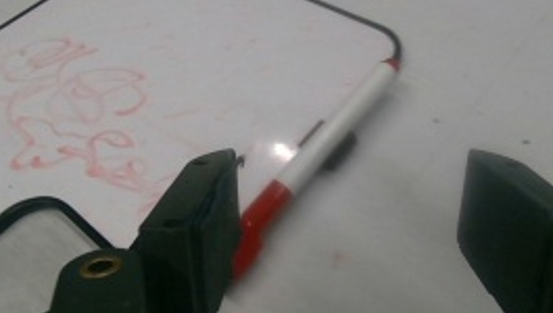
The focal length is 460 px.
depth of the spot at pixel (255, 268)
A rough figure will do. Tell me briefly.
The spot at pixel (255, 268) sits 0.16 m from the camera.
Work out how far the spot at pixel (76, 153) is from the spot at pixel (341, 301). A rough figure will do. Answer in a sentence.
The real-world distance between the spot at pixel (76, 153) and the spot at pixel (341, 301) is approximately 0.13 m.
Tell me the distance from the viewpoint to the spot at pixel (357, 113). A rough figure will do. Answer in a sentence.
In camera coordinates, the spot at pixel (357, 113) has a depth of 0.19 m.
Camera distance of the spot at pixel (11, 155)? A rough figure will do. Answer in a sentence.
Along the camera's viewing axis, the spot at pixel (11, 155) is 0.21 m out.
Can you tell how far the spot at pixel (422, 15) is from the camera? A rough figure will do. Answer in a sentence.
The spot at pixel (422, 15) is at a depth of 0.23 m.
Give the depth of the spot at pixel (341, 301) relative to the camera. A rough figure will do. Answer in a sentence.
Relative to the camera, the spot at pixel (341, 301) sits at a depth of 0.15 m.
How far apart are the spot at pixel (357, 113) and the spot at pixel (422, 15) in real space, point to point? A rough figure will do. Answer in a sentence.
The vector from the spot at pixel (357, 113) to the spot at pixel (422, 15) has a length of 0.08 m.
